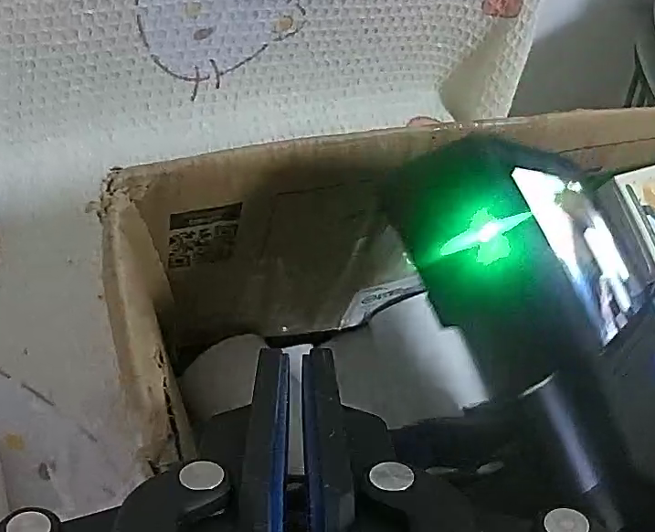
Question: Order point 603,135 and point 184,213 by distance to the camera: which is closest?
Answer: Point 184,213.

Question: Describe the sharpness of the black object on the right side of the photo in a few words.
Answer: Somewhat blurry, with glare

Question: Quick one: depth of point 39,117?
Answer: About 313 mm.

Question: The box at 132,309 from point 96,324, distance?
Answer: About 218 mm.

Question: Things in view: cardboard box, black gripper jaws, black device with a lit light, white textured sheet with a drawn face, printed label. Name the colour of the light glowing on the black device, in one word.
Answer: Green

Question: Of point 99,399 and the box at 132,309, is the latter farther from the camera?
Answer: No.

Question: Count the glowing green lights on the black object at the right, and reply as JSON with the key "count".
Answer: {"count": 1}

